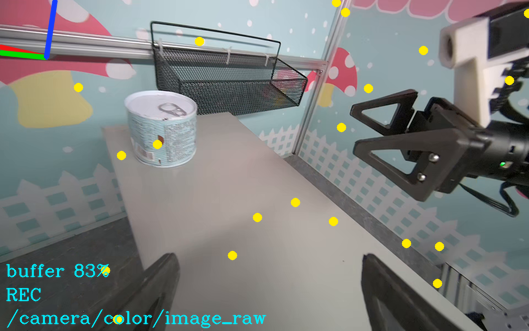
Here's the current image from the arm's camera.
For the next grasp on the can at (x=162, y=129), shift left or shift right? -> Left.
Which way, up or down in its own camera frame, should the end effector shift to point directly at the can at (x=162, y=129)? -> Up.
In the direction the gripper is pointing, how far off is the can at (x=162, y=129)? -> 13.3 cm.
